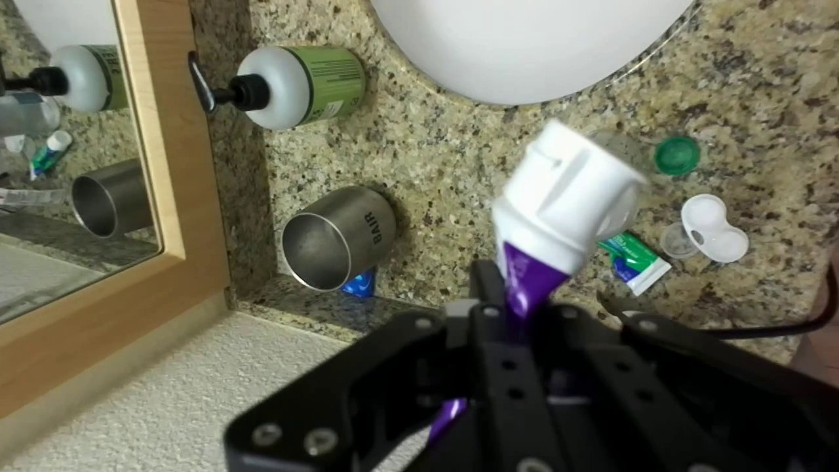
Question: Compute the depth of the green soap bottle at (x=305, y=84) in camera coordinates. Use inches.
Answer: 15.5 inches.

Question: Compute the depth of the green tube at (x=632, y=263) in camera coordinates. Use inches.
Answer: 16.6 inches.

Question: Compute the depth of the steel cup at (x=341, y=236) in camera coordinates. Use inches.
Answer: 16.8 inches.

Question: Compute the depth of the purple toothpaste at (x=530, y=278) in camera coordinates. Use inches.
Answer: 5.0 inches.

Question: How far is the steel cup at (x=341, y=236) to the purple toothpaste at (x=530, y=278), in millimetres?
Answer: 314 millimetres.

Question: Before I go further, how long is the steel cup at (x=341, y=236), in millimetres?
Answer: 121 millimetres.

